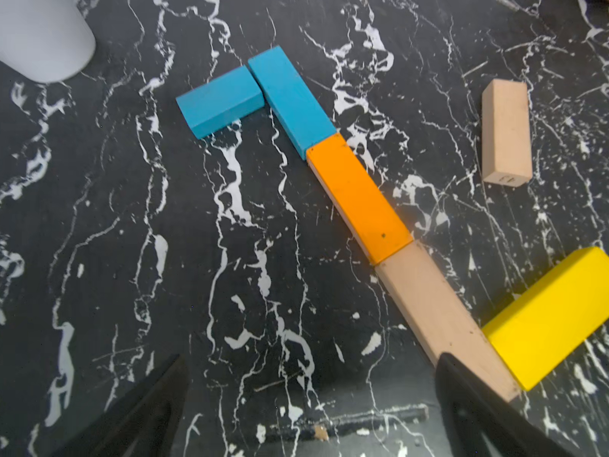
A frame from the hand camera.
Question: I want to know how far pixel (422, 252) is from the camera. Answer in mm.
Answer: 153 mm.

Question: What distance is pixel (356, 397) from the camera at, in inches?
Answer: 5.8 in.

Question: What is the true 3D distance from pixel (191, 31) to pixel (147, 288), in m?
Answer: 0.216 m.

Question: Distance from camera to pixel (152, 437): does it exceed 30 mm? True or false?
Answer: True.

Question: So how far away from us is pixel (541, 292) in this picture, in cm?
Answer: 14.3 cm.

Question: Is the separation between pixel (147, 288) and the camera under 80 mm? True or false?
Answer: False.

